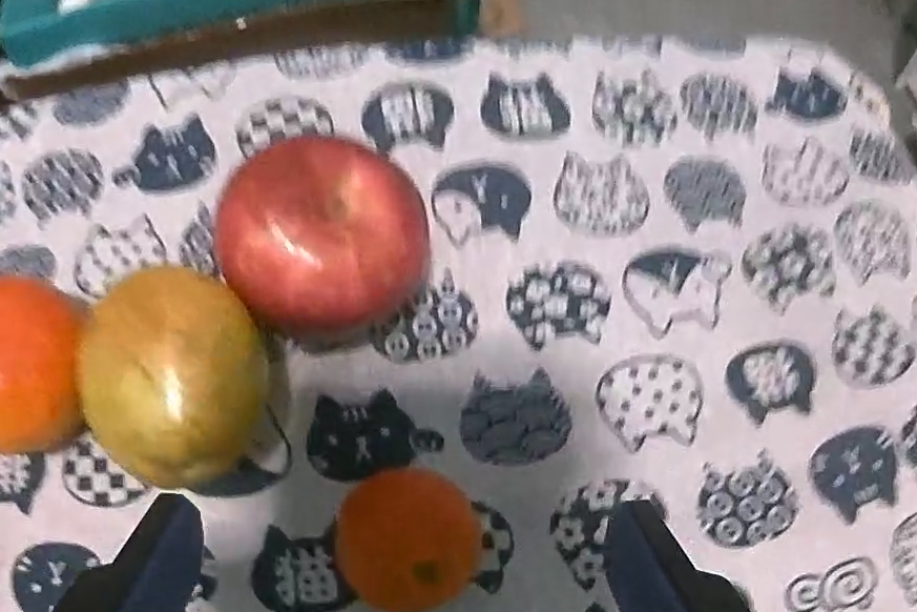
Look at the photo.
Prompt: Of two statements, 'the yellow-green apple seen at (171, 374) is left of the centre' and 'the yellow-green apple seen at (171, 374) is right of the centre', which is true, the second or the first?
[a] the first
[b] the second
Response: a

Prompt: Listing them right to left as the camera sees them, which should I name first, the large orange seen at (8, 364) or the yellow-green apple seen at (171, 374)?
[a] the yellow-green apple
[b] the large orange
Response: a

Prompt: Should a planner that only sees the right half of the picture be able to grasp the large orange seen at (8, 364)?
[a] yes
[b] no
Response: b

Prompt: With a gradient filter shading the lower part of the frame, which of the small orange seen at (410, 541) or the yellow-green apple seen at (171, 374) receives heavier shading?
[a] the small orange
[b] the yellow-green apple
Response: a

